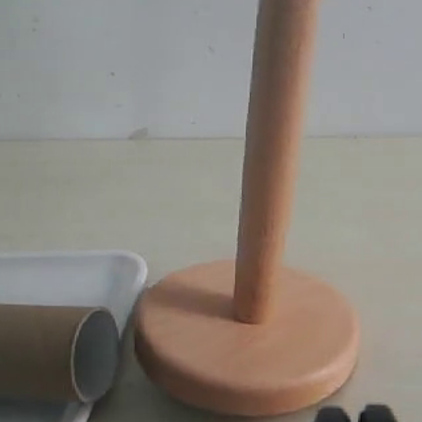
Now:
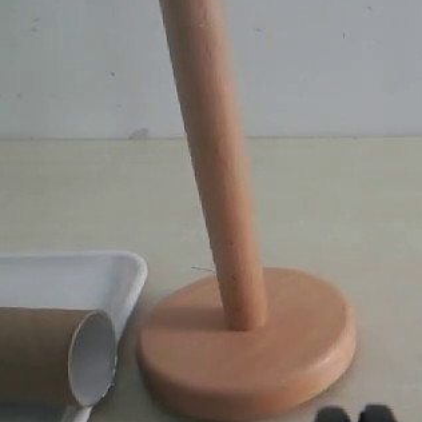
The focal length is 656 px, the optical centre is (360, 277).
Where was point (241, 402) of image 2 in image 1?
[242, 401]
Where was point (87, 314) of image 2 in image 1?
[90, 311]
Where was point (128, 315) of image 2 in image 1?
[129, 313]
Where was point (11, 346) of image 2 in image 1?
[13, 343]
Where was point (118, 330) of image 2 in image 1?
[120, 327]
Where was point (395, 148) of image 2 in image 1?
[396, 151]
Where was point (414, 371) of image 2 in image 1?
[415, 372]
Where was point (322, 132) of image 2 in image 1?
[322, 134]
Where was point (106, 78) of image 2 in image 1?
[107, 77]
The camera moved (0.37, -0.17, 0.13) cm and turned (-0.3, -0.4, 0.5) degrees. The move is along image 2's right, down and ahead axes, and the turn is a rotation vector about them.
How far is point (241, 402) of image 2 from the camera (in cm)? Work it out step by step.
In image 1: (242, 401)
Lens distortion: small
With the camera's turn undone = (242, 401) rotated by (0.3, 0.4, -0.5) degrees = (248, 398)
Shift in x = 248 − 241 = 7 px, too small to triangulate
Estimated depth ≈ 34.3 cm
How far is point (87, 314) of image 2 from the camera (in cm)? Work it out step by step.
In image 1: (90, 311)
Lens distortion: small
With the camera's turn undone = (90, 311) rotated by (0.3, 0.4, -0.5) degrees = (96, 310)
Shift in x = 96 − 87 = 9 px, too small to triangulate
Estimated depth ≈ 34.0 cm
